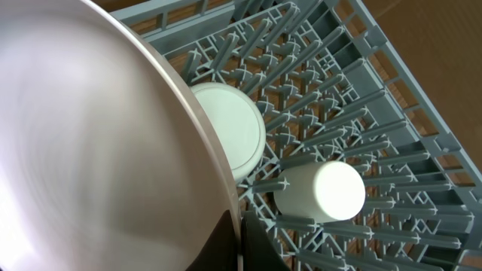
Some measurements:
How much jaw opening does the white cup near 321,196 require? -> I'd put it at 0.060 m.
